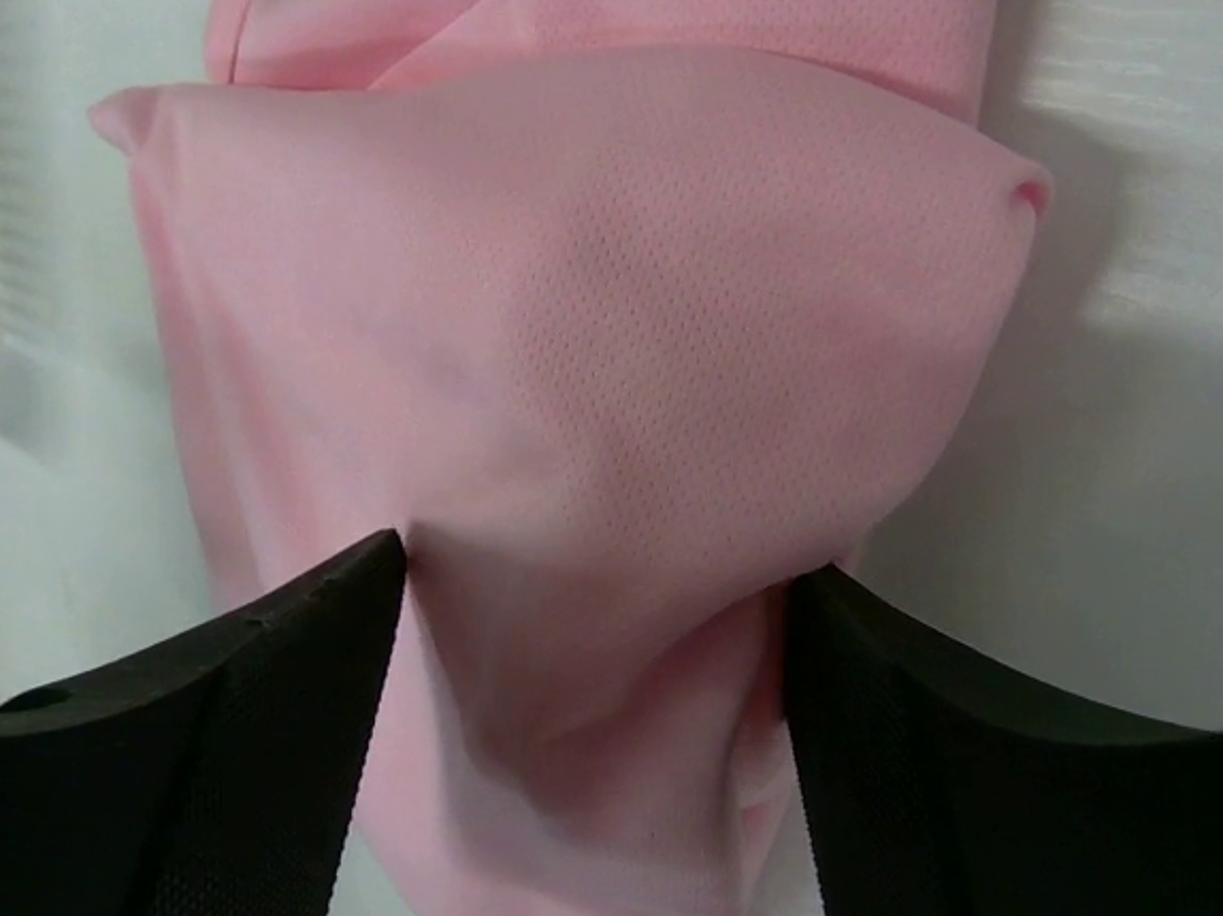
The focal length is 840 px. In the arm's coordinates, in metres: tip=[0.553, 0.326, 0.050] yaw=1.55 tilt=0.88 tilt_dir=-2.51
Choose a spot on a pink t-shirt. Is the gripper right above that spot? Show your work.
Pink t-shirt: pixel (576, 322)
Spot straight below the gripper: (582, 550)
Gap right in the image: about 0.017 m
Gap up in the image: about 0.042 m
Image right, in the arm's axes = (cos(yaw), sin(yaw)) = (cos(1.55), sin(1.55)) = (0.021, 1.000)
Image up, in the arm's axes = (-sin(yaw), cos(yaw)) = (-1.000, 0.021)
Move = gap right * image right + gap up * image up = 0.017 * (0.021, 1.000) + 0.042 * (-1.000, 0.021) = (-0.042, 0.018) m
Goal = tip + move = (0.553, 0.326) + (-0.042, 0.018) = (0.511, 0.344) m
Distance to move = sqrt((-0.042)^2 + 0.018^2) = 0.046 m
Lined up (within 0.02 m)? 0.046 >= 0.02, so no
